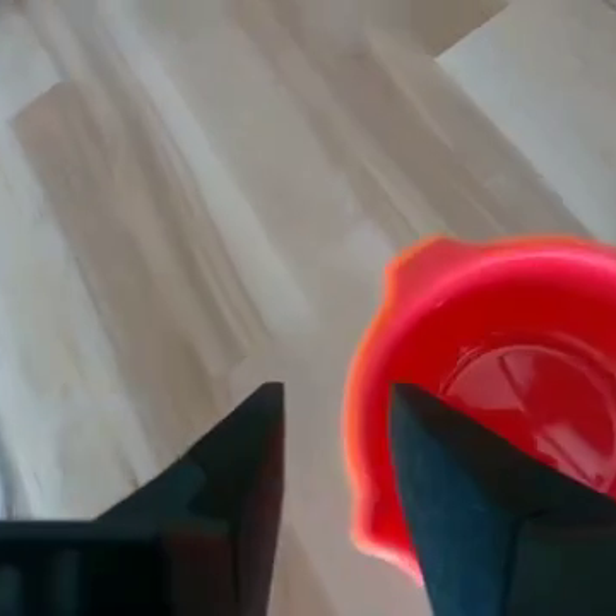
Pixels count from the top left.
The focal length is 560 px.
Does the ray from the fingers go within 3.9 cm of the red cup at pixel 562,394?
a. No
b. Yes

a. No

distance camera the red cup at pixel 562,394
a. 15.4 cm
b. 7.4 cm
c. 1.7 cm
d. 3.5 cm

a. 15.4 cm

